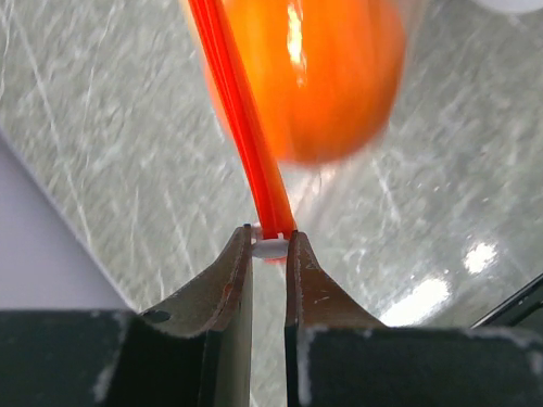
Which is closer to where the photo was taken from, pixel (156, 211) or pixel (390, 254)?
pixel (390, 254)
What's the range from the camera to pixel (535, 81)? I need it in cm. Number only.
35.7
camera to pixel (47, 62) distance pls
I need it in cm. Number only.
54.3
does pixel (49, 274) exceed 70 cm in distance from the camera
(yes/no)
No
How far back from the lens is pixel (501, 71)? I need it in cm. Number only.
36.6
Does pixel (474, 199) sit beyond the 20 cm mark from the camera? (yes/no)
Yes
